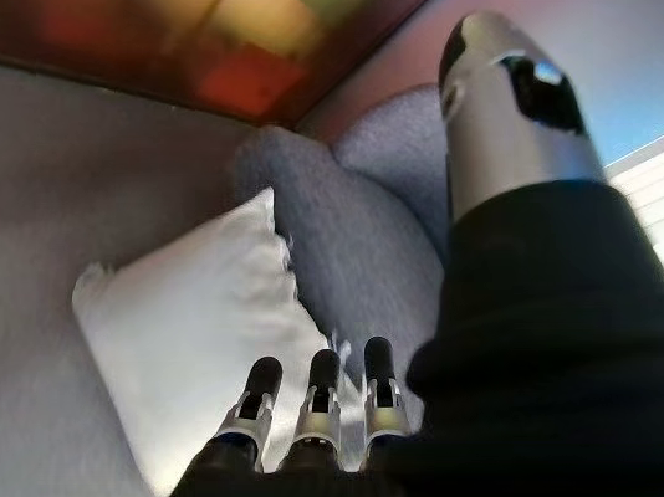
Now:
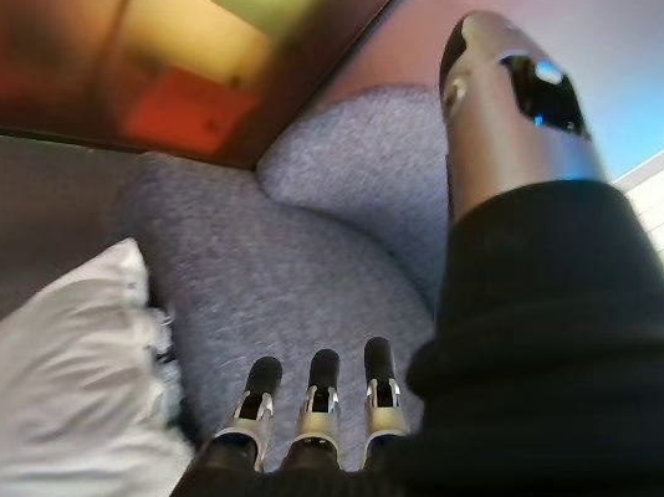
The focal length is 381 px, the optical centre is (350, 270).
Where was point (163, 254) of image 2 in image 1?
[287, 199]
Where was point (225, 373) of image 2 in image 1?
[331, 282]
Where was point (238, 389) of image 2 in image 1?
[339, 291]
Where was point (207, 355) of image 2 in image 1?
[320, 269]
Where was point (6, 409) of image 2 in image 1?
[221, 285]
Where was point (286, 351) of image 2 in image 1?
[363, 272]
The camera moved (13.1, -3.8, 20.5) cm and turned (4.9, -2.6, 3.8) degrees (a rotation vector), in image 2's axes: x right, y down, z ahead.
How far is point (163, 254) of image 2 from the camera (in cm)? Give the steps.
Same point in image 1: (287, 199)
Lens distortion: small
With the camera's turn undone = (287, 199) rotated by (-4.9, 2.6, -3.8) degrees = (302, 236)
Shift in x = 302 - 163 = 139 px
Pixels from centre = 302 - 350 = -48 px
Depth = (focal length × move right - pixels from centre × move ahead) / shift = (381 × 13.1 - (-48) × 20.5) / 139 = (4991.1 - (-984)) / 139 = 5975.1 / 139 = 43.0 cm
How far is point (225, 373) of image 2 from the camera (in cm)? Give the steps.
Same point in image 1: (331, 282)
Lens distortion: small
With the camera's turn undone = (331, 282) rotated by (-4.9, 2.6, -3.8) degrees = (350, 315)
Shift in x = 350 - 225 = 125 px
Pixels from centre = 350 - 350 = 0 px
Depth = (focal length × move right - pixels from centre × move ahead) / shift = (381 × 13.1 - 0 × 20.5) / 125 = (4991.1 - 0) / 125 = 4991.1 / 125 = 39.9 cm
